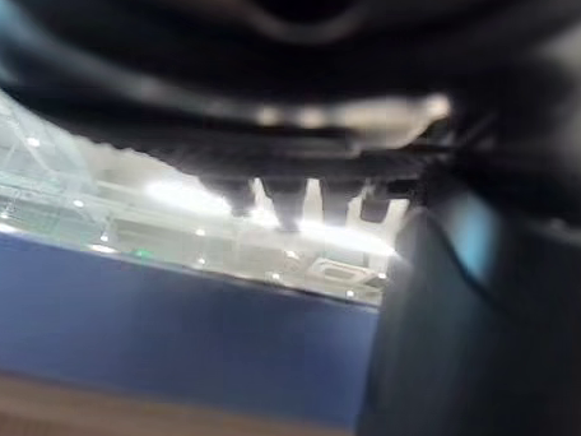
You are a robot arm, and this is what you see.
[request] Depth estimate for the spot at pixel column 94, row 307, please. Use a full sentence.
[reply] The distance between the lens and the spot at pixel column 94, row 307 is 8.6 cm.
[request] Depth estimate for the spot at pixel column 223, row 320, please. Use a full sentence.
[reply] The distance between the lens and the spot at pixel column 223, row 320 is 11.4 cm.
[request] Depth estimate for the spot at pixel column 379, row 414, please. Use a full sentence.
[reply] The distance between the lens and the spot at pixel column 379, row 414 is 6.4 cm.
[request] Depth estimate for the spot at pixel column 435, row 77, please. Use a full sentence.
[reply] The distance between the lens and the spot at pixel column 435, row 77 is 5.1 cm.
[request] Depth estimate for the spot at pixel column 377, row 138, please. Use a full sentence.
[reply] The distance between the lens and the spot at pixel column 377, row 138 is 5.8 cm.
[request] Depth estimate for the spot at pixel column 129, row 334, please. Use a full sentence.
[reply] The distance between the lens and the spot at pixel column 129, row 334 is 9.5 cm.
